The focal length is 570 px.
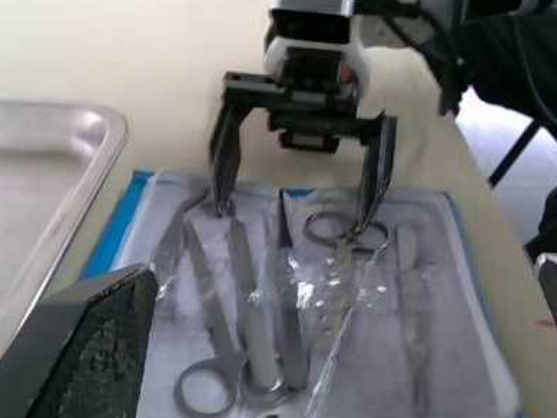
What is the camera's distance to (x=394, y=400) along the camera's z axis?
0.691ft

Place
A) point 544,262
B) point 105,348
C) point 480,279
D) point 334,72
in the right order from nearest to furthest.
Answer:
point 105,348, point 544,262, point 480,279, point 334,72

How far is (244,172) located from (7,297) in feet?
0.47

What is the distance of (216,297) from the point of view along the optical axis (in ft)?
0.82

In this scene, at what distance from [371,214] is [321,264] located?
40mm

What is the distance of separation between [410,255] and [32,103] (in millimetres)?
251

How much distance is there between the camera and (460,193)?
0.32 meters

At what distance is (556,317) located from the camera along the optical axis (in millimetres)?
98

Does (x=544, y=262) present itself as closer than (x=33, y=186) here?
Yes

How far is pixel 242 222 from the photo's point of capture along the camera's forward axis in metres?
0.29

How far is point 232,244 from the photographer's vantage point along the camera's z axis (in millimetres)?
280

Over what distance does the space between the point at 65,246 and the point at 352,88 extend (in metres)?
0.18

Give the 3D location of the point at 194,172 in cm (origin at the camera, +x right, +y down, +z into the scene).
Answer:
(-4.9, -2.1, 33.0)

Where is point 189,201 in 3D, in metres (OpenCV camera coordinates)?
(-0.048, -0.004, 0.308)

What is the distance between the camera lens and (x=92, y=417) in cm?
7.1

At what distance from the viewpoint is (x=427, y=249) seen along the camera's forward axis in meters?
0.28

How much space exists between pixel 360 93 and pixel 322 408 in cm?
18.6

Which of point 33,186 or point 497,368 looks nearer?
point 497,368

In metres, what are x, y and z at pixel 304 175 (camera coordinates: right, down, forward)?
(0.015, -0.020, 0.331)

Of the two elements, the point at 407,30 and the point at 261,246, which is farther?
the point at 407,30

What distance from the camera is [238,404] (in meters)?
0.21

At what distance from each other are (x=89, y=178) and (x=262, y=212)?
9.9 cm

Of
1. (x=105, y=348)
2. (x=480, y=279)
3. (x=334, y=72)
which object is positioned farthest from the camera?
(x=334, y=72)
